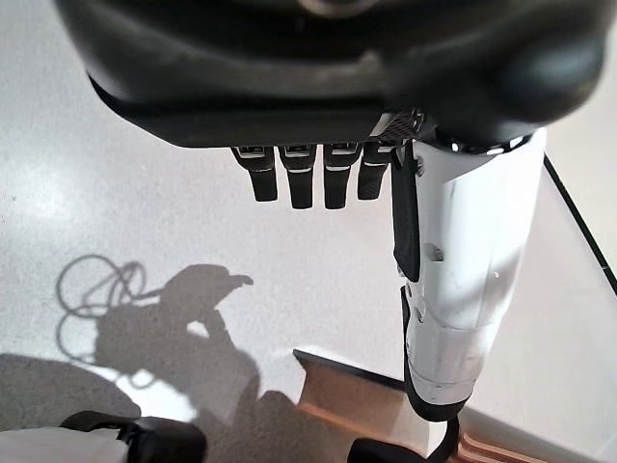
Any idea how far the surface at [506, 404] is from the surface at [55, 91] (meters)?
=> Approx. 1.17 m
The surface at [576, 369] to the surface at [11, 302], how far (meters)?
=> Approx. 1.39 m
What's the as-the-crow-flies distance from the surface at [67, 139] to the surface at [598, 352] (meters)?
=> Approx. 1.62 m
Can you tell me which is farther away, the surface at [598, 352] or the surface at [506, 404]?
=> The surface at [598, 352]
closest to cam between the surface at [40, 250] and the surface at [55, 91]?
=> The surface at [40, 250]
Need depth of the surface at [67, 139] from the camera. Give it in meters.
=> Approx. 0.51 m
